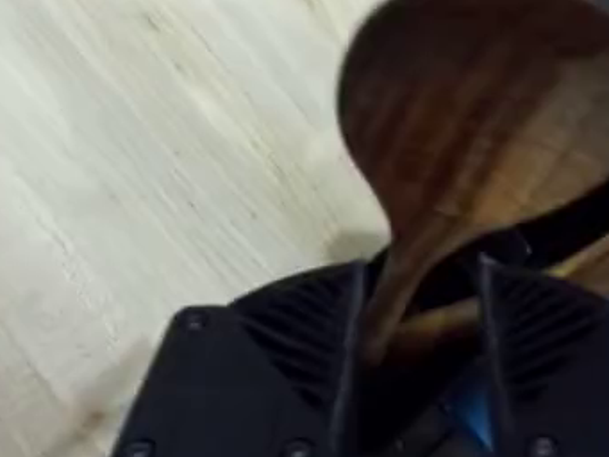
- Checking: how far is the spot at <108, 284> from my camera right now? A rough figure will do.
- The camera is 14 inches from the spot at <108, 284>.
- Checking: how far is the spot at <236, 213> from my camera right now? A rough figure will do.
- The camera is 14 inches from the spot at <236, 213>.
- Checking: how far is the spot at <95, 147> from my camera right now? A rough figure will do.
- The camera is 14 inches from the spot at <95, 147>.
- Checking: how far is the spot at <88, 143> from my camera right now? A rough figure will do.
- The camera is 14 inches from the spot at <88, 143>.
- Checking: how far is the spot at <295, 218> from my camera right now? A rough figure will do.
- The camera is 14 inches from the spot at <295, 218>.
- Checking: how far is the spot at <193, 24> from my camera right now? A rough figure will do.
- The camera is 15 inches from the spot at <193, 24>.
